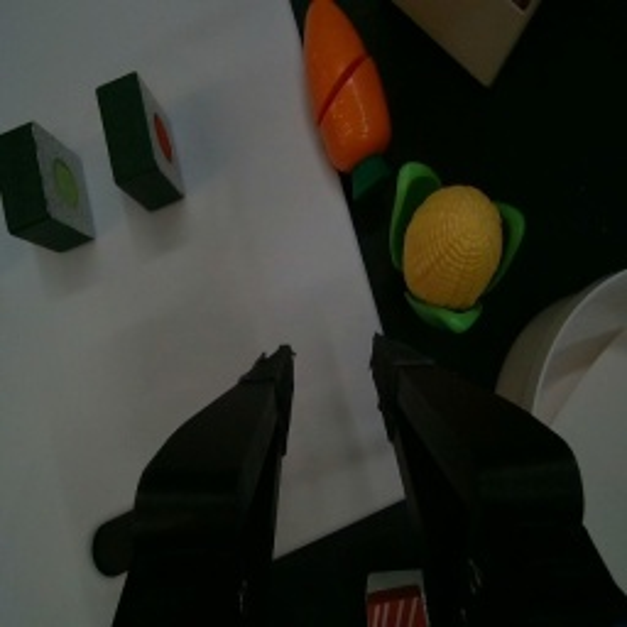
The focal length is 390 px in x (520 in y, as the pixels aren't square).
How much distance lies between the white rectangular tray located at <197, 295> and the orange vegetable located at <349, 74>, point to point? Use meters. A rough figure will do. 0.12 m
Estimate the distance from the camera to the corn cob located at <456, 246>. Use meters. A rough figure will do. 0.16 m
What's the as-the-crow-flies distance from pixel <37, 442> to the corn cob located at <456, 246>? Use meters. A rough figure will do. 0.24 m
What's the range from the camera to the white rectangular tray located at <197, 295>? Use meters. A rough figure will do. 0.22 m
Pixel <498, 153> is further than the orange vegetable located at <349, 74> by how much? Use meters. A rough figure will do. 0.03 m
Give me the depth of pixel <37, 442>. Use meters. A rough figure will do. 0.22 m
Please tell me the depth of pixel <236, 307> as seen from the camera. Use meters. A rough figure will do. 0.22 m
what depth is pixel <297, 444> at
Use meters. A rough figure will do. 0.21 m
